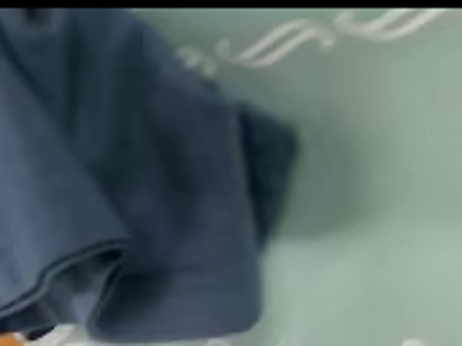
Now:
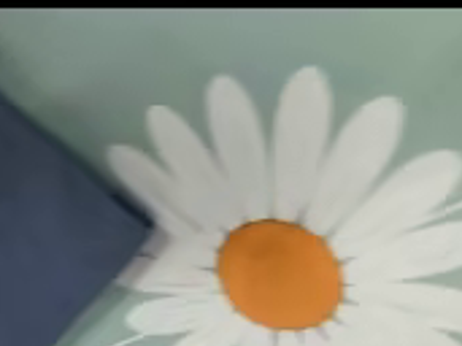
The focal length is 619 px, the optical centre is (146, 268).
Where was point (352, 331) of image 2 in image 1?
out of view
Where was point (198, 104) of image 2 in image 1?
out of view
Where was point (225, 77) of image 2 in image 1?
out of view
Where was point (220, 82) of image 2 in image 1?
out of view
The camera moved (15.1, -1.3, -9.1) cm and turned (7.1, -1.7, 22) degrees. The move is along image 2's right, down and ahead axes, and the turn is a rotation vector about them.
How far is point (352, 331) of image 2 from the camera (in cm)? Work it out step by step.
Same point in image 1: out of view, so can't triangulate
Depth by eye ~ 20.6 cm
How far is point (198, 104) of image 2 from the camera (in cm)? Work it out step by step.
Same point in image 1: out of view, so can't triangulate
Depth by eye ~ 18.7 cm
